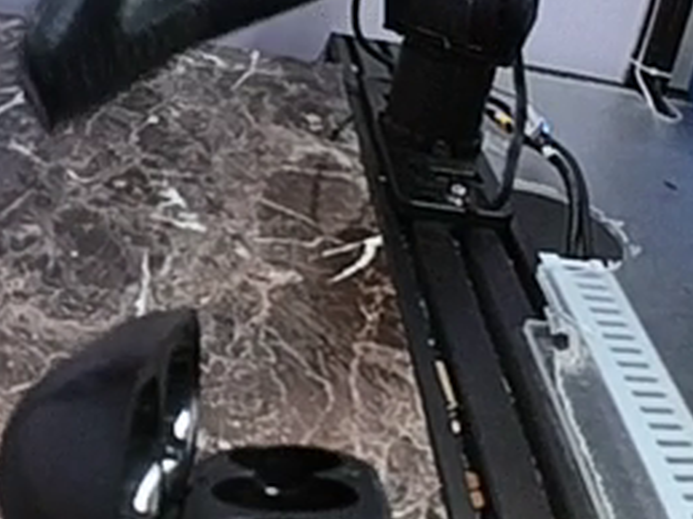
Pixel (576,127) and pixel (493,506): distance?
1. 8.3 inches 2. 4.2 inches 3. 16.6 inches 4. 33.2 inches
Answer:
3
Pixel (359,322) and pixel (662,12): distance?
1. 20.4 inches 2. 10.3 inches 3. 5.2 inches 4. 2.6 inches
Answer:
1
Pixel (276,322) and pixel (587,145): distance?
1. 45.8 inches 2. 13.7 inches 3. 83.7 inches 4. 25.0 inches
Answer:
2
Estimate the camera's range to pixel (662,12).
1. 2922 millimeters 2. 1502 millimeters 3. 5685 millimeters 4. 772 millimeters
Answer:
4
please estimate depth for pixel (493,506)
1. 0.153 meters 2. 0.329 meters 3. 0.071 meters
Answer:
2
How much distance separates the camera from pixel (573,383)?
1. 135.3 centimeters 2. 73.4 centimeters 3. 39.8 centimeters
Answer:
3
